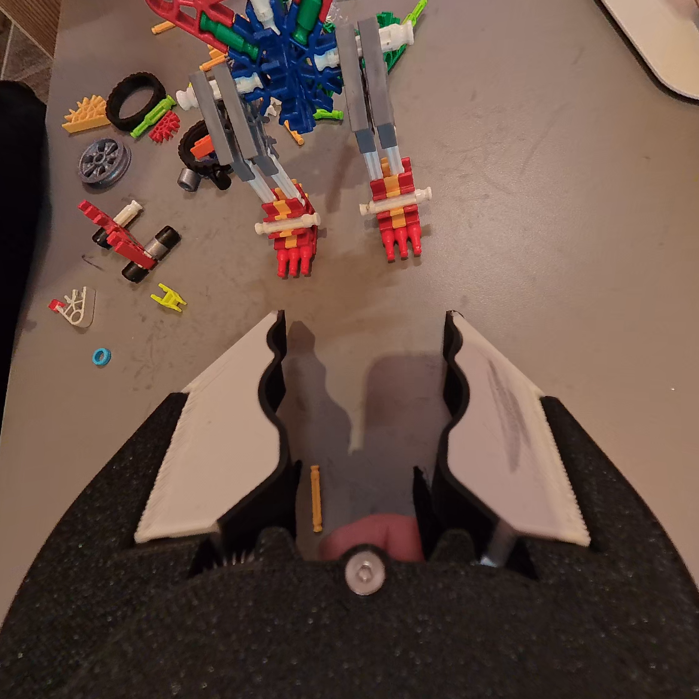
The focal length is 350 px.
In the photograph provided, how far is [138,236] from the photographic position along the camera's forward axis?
0.222 meters

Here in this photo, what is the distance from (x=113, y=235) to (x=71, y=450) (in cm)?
11.6

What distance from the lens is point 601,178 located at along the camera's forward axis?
14.8 cm

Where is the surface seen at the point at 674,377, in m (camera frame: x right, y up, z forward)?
(0.121, -0.010, 0.121)

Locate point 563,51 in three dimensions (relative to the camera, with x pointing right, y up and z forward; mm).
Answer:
(109, 151, 170)

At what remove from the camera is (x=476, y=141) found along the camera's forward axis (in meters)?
0.171

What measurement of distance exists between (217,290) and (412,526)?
0.500 feet

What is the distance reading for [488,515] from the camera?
6.3cm

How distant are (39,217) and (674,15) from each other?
15.18 inches

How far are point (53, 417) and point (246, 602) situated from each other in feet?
0.699

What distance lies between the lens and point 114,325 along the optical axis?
0.207 metres

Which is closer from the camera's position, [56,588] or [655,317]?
[56,588]

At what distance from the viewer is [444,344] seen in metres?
0.140

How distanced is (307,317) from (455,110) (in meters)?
0.134

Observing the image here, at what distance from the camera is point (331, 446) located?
0.499 ft

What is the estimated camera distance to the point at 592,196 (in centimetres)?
14.7

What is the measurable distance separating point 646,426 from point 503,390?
7.5cm

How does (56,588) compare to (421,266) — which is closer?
(56,588)

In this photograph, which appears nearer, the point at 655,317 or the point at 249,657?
the point at 249,657

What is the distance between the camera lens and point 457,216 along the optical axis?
6.45 inches

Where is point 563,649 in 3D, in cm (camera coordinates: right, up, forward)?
(2.8, -3.8, 4.2)
